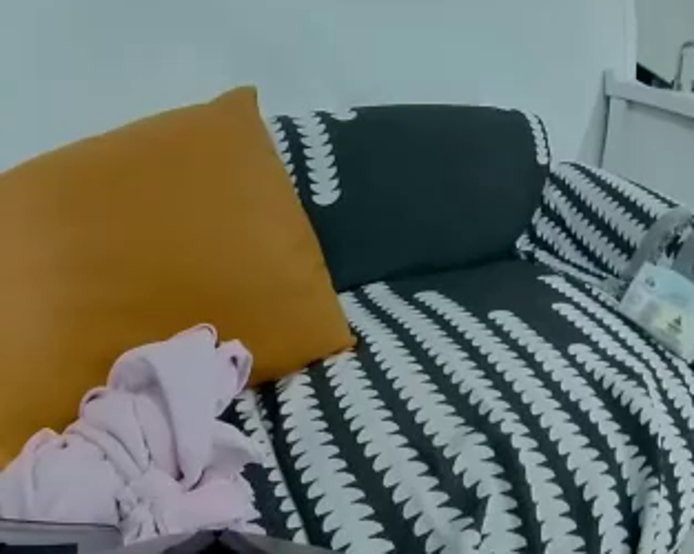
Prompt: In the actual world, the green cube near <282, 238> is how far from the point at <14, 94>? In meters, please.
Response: Not found.

Prompt: Find any cloth. Give the pixel, then the depth in meters.
Response: <131, 442>, 0.150 m

Prompt: Camera-to-seat near <499, 417> range? In meters, please.
Response: 0.328

Prompt: What's the distance to the point at <187, 462> from the camera position? In meters, please.
Response: 0.167

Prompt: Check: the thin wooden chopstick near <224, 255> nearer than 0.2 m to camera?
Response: Not visible.

Prompt: Farther one, the point at <253, 402> or the point at <462, 160>?
Response: point at <462, 160>

